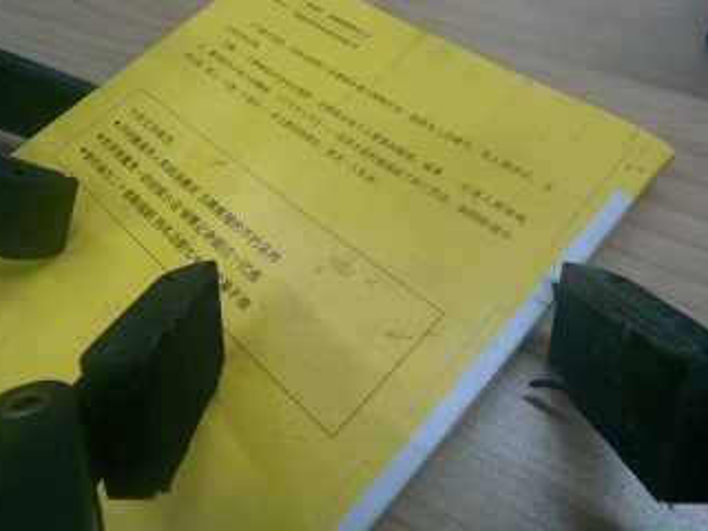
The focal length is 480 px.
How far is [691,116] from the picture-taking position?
0.454ft

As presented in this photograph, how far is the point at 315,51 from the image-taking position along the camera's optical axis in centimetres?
14.7

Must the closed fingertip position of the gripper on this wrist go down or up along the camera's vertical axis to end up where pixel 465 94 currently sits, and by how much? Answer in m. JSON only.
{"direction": "up", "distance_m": 0.053}

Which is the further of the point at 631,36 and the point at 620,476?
the point at 631,36

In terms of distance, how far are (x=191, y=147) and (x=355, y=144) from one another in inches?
1.69

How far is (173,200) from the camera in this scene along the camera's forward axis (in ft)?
0.374

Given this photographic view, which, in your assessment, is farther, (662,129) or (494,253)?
(662,129)

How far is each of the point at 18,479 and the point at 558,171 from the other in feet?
0.382

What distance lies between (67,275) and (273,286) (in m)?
0.047

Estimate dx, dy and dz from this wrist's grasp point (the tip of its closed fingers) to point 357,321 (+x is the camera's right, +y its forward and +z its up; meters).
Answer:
(-0.006, -0.022, -0.004)

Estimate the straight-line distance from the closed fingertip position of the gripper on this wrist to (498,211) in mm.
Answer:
33

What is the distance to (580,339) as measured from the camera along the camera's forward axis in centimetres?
8.0

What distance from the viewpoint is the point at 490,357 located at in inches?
3.78

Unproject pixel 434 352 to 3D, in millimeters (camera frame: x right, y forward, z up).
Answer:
(16, 98, -18)

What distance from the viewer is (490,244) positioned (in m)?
0.109

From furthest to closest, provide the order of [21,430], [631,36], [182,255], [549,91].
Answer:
[631,36] > [549,91] > [182,255] > [21,430]

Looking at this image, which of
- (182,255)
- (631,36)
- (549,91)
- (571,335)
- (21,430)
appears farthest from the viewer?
(631,36)

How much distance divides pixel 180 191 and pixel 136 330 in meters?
0.058

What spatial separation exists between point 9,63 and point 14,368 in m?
0.106

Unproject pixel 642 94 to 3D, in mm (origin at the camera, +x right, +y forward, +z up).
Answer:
(87, 146, 52)

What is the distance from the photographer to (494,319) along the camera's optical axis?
0.327 ft

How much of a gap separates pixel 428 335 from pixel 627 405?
0.039 meters

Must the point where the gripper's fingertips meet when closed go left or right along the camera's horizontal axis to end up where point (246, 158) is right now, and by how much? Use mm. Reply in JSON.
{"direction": "left", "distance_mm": 34}

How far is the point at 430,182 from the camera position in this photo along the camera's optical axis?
0.391 ft

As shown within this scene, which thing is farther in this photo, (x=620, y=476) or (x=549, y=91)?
(x=549, y=91)

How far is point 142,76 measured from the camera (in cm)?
14.9

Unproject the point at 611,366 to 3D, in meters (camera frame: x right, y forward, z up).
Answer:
(0.039, 0.073, -0.015)
